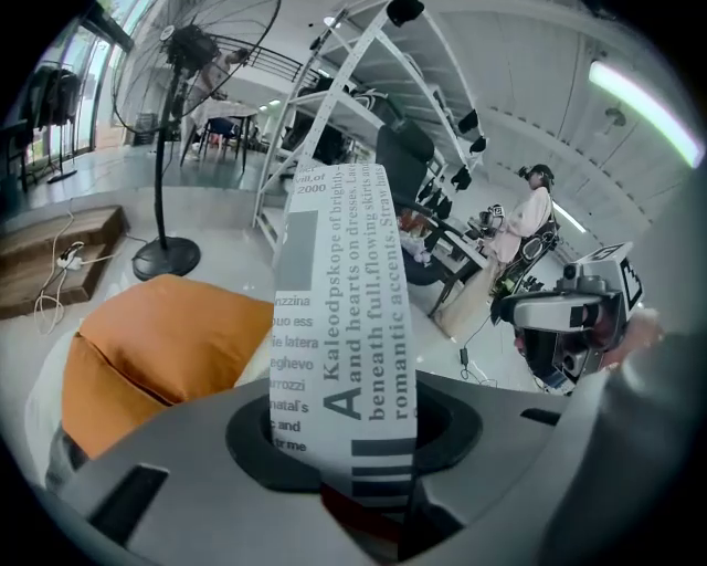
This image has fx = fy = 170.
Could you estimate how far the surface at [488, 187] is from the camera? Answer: About 3.63 m.
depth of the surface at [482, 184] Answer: About 3.72 m.
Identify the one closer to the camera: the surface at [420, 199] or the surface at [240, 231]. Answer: The surface at [240, 231].
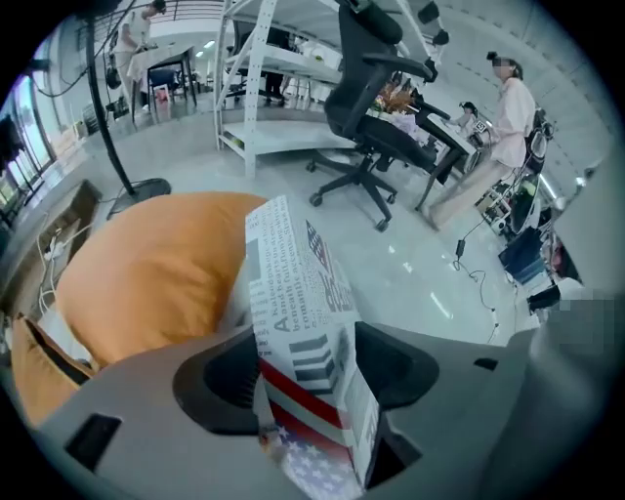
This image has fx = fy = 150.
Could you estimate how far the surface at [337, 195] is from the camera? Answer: About 0.89 m.
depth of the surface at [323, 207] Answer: About 0.80 m.
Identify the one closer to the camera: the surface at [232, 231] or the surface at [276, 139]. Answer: The surface at [232, 231].
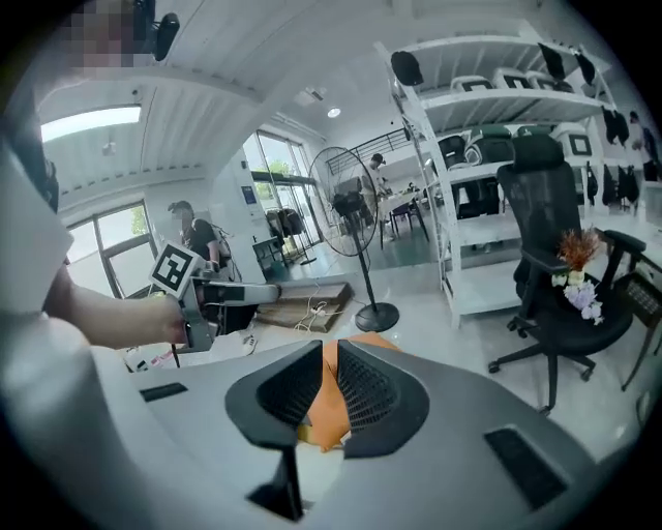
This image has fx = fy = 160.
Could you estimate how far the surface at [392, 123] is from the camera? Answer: About 5.02 m.
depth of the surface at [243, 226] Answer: About 3.14 m.
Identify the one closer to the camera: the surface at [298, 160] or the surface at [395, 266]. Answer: The surface at [395, 266].
